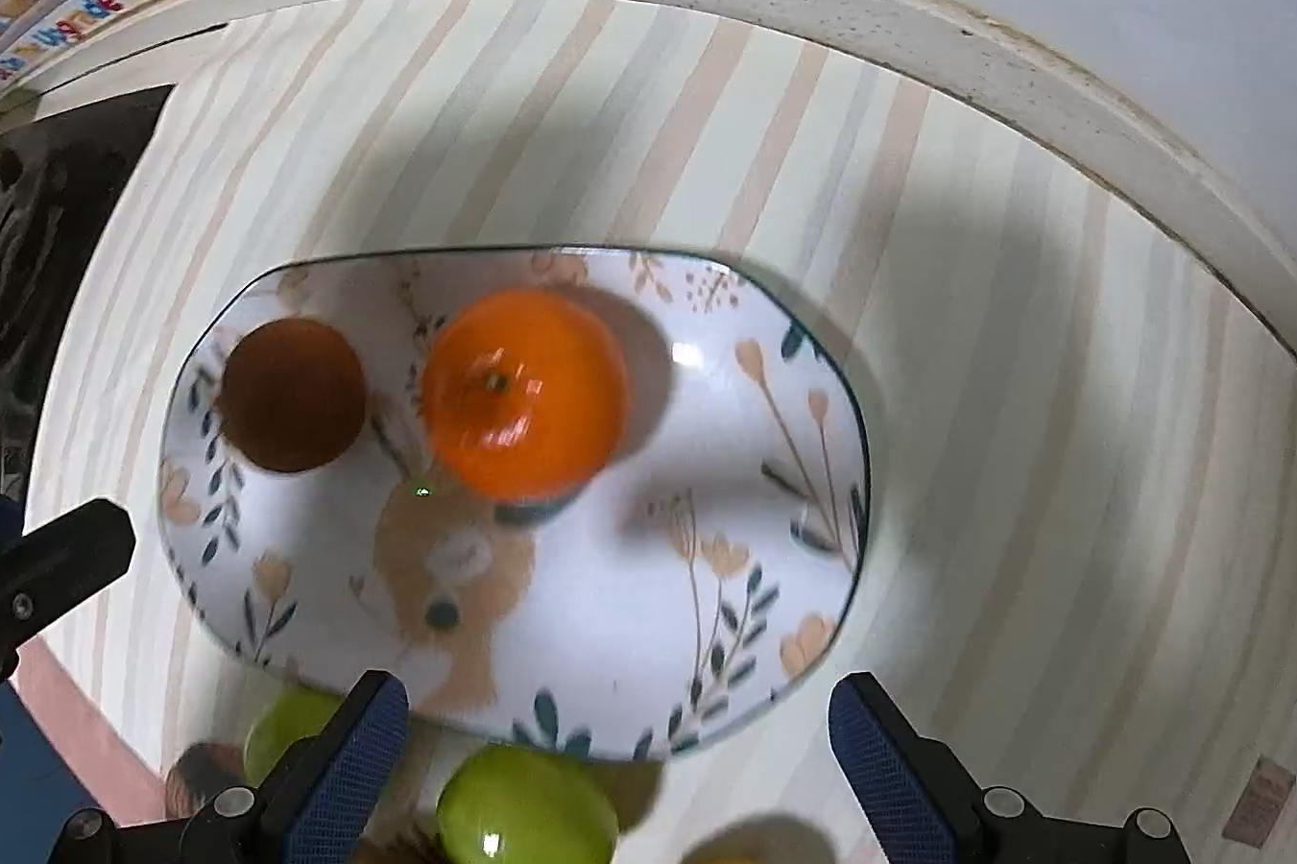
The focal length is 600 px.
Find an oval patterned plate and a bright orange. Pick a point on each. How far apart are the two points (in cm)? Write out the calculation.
Oval patterned plate: pixel (628, 621), depth ≈ 19.3 cm
Bright orange: pixel (526, 396), depth ≈ 14.9 cm
Gap in the image plane ≈ 7.0 cm
Depth gap = 19.3 - 14.9 = 4.4 cm
Total distance = √(gap in the image plane² + depth gap²) = √(7.0² + 4.4²) = 8.3 cm
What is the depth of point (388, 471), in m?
0.21
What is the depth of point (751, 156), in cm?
19.2
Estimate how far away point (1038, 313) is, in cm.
17.5
